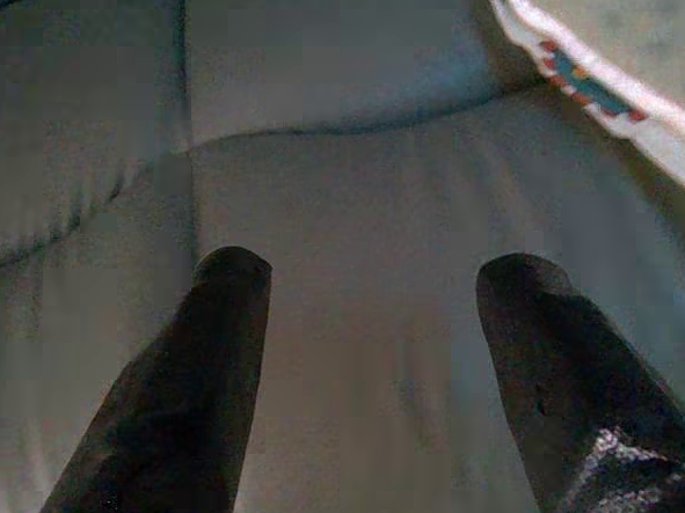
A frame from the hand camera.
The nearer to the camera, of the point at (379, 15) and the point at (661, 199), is the point at (661, 199).
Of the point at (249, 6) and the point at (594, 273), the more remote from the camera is the point at (249, 6).
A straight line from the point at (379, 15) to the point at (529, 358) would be 271mm long.
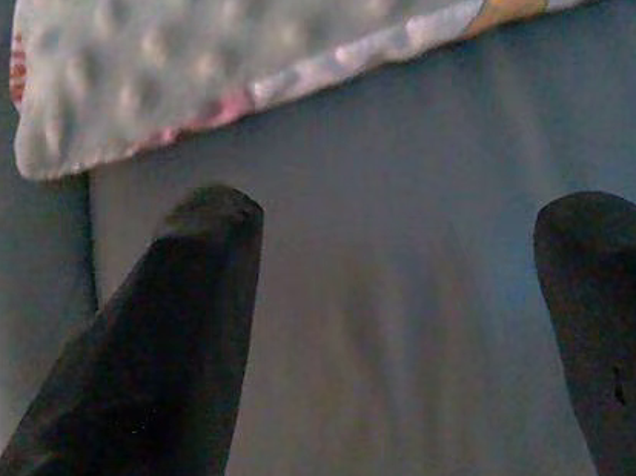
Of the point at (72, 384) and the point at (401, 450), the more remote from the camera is the point at (401, 450).
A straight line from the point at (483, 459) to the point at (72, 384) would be 161mm long.
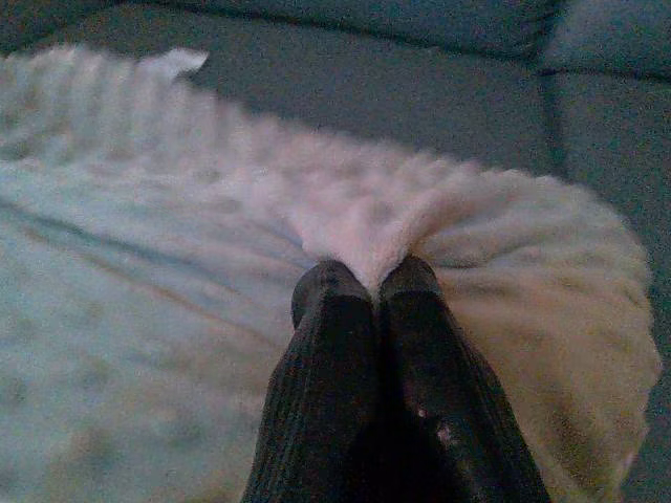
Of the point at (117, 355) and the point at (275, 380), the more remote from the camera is the point at (117, 355).
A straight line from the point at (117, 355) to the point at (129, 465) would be 24mm long.
